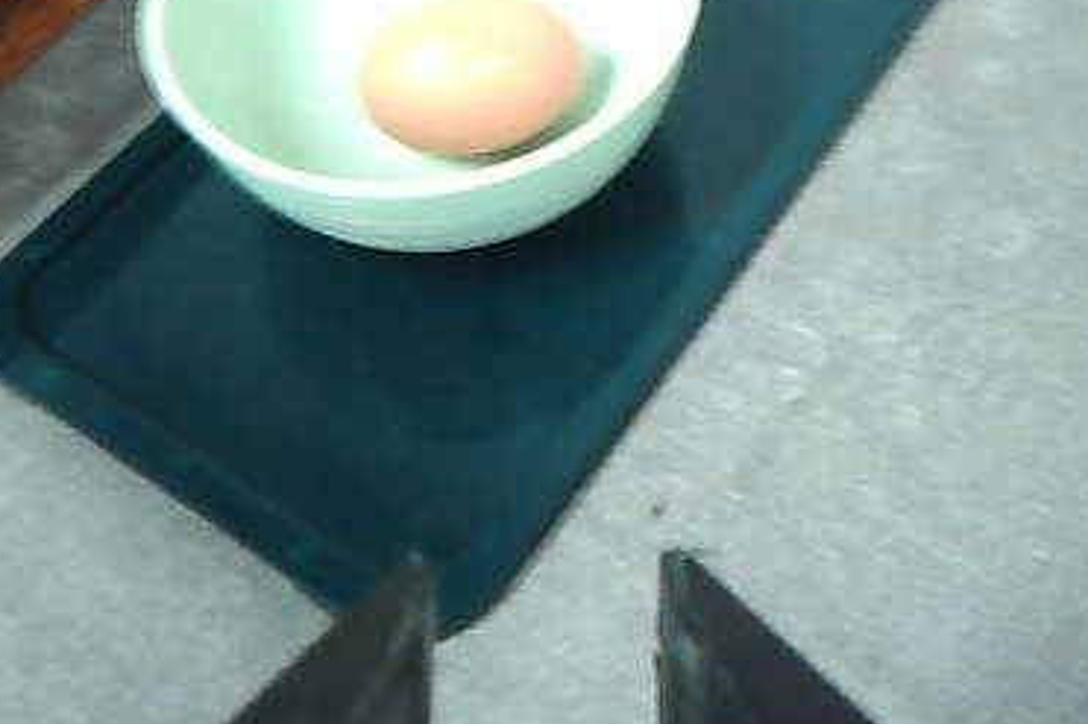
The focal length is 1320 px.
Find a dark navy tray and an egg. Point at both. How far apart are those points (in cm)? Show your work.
Dark navy tray: pixel (356, 408), depth ≈ 32.3 cm
Egg: pixel (473, 65), depth ≈ 32.4 cm
Offset in the image plane ≈ 8.9 cm
Depth offset = 32.4 − 32.3 = 0.1 cm
Straight-line distance = √(offset in the image plane² + depth offset²) = √(8.9² + 0.1²) = 8.9 cm
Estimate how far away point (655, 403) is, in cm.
32.3
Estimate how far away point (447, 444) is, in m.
0.316
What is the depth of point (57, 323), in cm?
34.4
